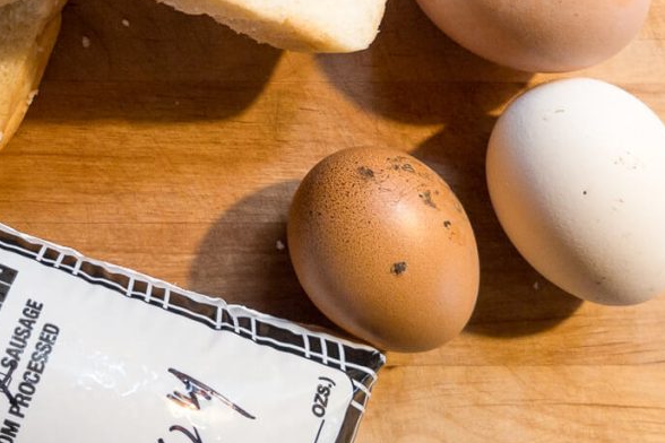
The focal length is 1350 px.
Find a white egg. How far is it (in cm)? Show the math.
Pixel: (592, 190)
Edge pixels: (529, 90), (656, 294)
Size in the image = √((656 − 529)² + (294 − 90)²) = 240 px
True size ≈ 5.4 cm
Distance = focal length × true size ÷ size in the image = 1350 × 5.4 ÷ 240 = 30.4 cm
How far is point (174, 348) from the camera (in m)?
0.286
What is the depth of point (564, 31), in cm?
30.4
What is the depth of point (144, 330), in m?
0.287
